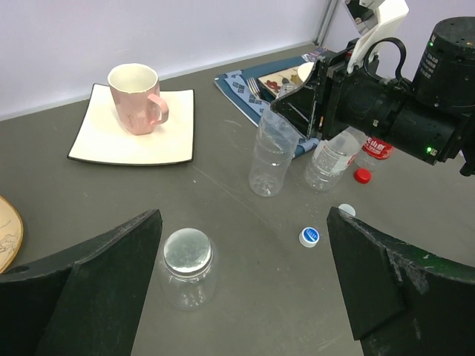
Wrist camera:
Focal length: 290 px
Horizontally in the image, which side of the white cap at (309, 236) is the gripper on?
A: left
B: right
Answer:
A: left
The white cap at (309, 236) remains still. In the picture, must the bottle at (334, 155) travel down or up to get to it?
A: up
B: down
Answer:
B: down
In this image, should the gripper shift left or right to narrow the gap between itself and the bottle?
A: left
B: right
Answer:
B: right
